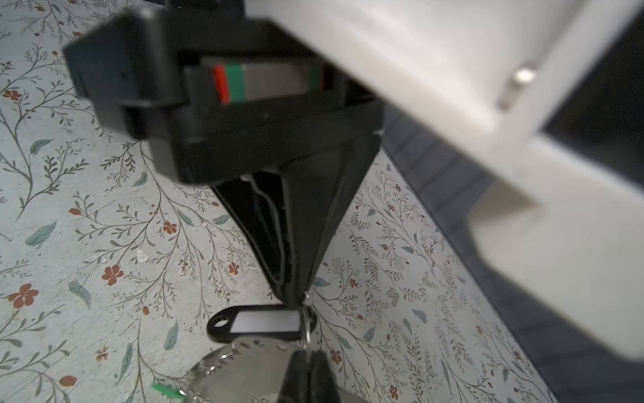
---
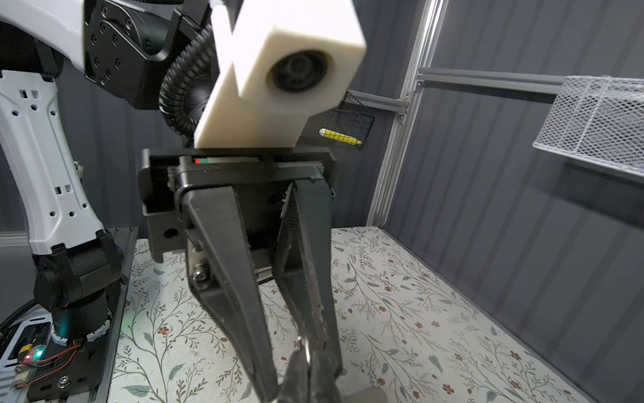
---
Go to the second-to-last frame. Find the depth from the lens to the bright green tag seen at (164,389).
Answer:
24.2 centimetres
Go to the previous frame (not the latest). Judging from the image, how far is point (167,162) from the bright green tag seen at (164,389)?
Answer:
27.2 centimetres
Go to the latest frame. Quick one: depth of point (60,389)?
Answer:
32.3 centimetres
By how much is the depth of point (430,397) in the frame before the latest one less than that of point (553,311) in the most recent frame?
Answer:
18.4 centimetres
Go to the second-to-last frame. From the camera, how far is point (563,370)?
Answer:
54.1 centimetres
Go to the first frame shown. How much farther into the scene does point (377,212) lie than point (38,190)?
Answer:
28.0 centimetres
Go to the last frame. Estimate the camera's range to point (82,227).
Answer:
34.6 centimetres
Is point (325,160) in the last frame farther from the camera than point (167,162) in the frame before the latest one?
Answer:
Yes
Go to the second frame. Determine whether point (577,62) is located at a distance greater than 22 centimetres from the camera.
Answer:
Yes
